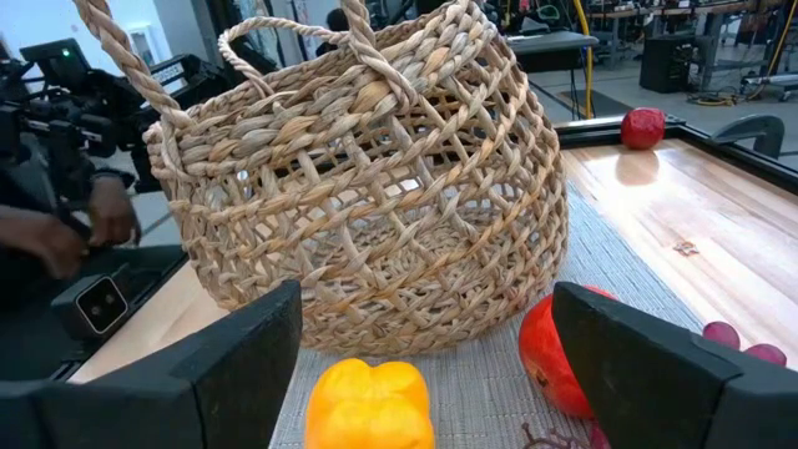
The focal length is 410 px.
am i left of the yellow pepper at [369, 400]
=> nope
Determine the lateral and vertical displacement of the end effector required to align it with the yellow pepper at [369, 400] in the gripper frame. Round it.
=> left 2 centimeters; down 9 centimeters
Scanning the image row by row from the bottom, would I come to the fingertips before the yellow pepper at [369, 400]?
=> nope
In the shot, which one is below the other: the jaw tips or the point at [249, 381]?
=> the point at [249, 381]
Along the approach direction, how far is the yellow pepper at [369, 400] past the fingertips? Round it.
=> approx. 5 centimeters
